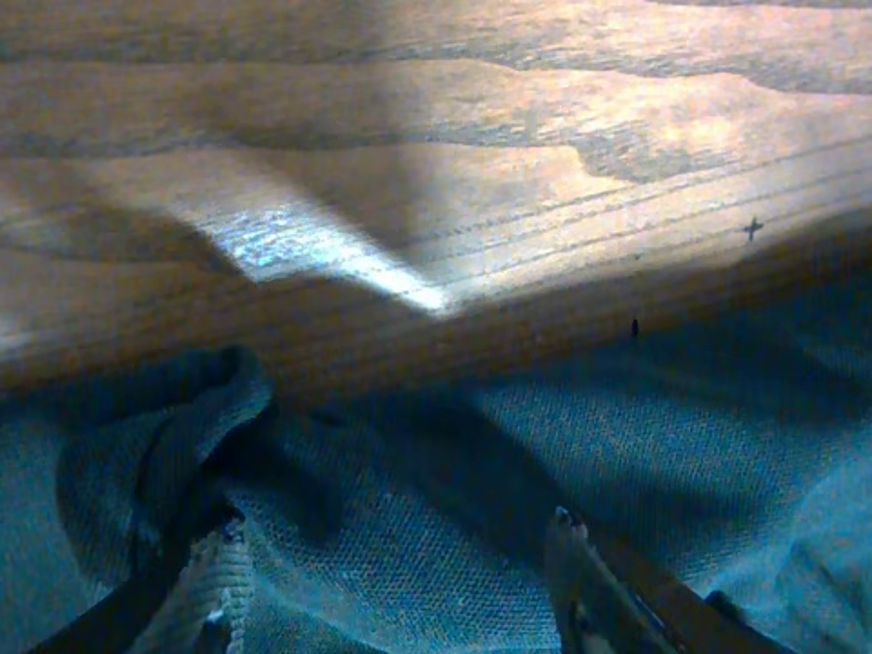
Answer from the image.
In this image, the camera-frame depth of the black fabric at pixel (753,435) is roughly 13.5 centimeters.
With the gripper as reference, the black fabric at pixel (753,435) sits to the right.
